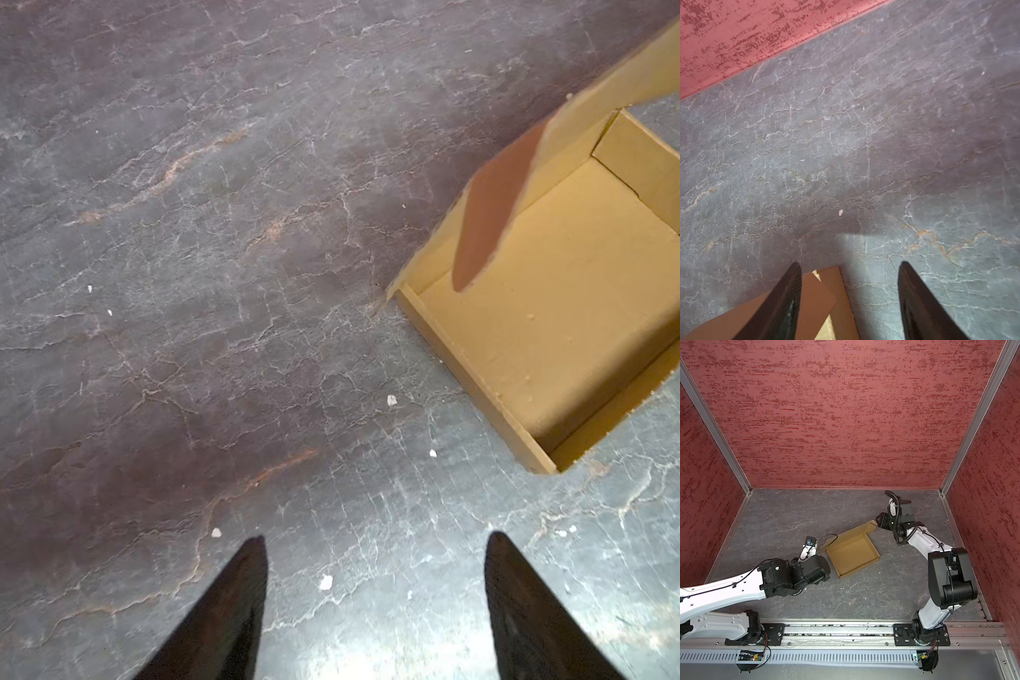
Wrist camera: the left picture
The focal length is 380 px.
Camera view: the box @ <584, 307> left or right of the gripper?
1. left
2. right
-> 2.
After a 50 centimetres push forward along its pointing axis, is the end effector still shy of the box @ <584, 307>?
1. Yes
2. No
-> 2.
